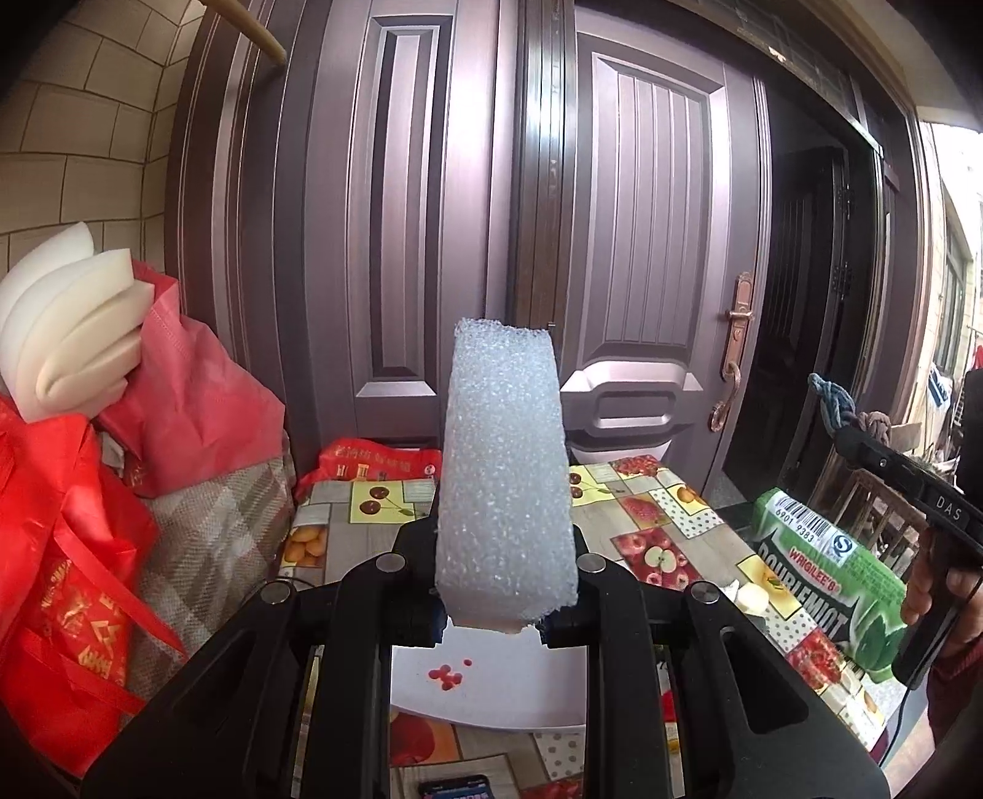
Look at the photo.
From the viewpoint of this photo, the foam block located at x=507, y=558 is 7.2 cm away.
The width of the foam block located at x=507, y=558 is 2.9 cm.
